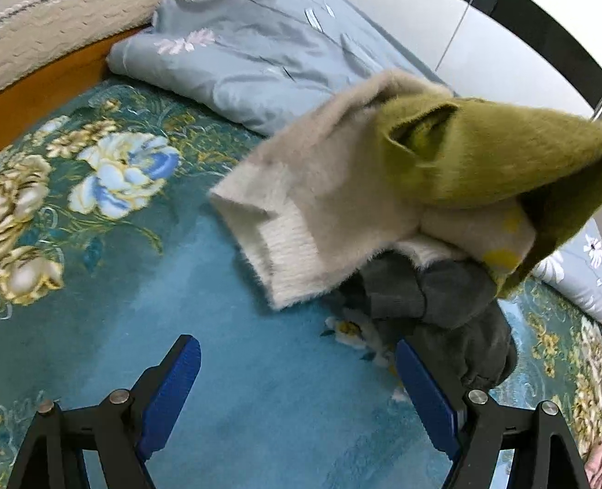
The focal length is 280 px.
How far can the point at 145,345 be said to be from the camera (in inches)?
9.17

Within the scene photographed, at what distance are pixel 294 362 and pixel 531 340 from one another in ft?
1.401

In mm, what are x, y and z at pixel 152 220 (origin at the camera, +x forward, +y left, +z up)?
(324, 187, 33)

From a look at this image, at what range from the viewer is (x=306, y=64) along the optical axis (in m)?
0.536

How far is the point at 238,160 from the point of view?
43.2 cm

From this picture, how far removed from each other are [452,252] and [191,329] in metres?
0.274

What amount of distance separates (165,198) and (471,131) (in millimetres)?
365

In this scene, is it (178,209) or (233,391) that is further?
(178,209)

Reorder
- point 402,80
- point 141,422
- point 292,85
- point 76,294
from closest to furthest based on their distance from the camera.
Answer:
1. point 141,422
2. point 76,294
3. point 402,80
4. point 292,85

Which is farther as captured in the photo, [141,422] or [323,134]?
[323,134]

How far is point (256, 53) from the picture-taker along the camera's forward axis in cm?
52.5

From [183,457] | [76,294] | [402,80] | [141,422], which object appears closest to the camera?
[141,422]

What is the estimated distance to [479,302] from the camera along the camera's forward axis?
24.4 cm

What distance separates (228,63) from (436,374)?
2.038 ft

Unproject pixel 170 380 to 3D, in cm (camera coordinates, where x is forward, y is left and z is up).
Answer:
(8.0, 4.4, -4.5)

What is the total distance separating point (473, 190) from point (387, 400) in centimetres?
22.7

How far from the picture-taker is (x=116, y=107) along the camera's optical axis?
451 millimetres

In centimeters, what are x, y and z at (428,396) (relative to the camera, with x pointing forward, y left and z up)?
(7.9, -4.4, -5.1)

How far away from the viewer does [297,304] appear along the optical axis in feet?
1.007

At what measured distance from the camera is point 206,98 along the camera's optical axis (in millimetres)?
473

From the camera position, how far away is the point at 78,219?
0.962ft

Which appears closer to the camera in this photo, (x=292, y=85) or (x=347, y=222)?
(x=347, y=222)

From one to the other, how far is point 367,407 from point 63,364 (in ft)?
1.044
